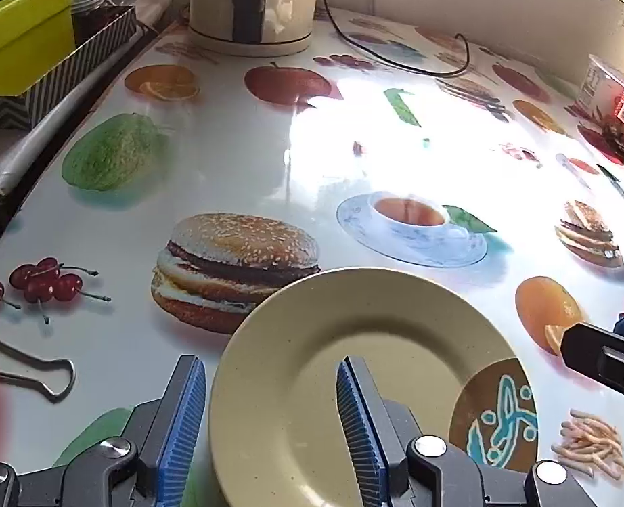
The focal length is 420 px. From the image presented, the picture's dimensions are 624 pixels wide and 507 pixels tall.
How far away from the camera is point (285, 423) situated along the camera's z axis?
163mm

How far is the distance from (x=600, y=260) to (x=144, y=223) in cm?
36.8

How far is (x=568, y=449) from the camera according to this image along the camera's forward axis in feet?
0.636

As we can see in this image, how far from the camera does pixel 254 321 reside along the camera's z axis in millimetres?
178

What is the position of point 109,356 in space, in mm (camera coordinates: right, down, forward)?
(-101, 52, 186)

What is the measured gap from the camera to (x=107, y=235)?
0.760 ft

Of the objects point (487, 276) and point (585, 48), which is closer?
point (487, 276)

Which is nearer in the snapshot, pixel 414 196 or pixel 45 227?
pixel 45 227

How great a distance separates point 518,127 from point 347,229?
294 millimetres

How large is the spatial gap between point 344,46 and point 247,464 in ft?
1.546

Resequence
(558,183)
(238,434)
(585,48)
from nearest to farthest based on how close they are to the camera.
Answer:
(238,434) < (558,183) < (585,48)

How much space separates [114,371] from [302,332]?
95 millimetres

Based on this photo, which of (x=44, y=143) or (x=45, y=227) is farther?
(x=44, y=143)

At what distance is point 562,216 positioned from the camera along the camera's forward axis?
32.9cm

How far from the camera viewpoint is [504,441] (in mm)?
162

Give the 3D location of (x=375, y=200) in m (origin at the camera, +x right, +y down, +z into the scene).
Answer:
(0.045, -0.037, 0.290)

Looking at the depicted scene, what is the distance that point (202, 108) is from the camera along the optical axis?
0.327m

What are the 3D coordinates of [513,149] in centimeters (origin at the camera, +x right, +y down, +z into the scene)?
(20.9, -10.7, 38.4)

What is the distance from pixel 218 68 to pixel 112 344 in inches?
11.77

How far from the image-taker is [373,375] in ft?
0.601

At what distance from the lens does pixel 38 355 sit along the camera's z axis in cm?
17.6

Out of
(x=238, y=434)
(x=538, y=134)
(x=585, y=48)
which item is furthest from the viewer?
(x=585, y=48)
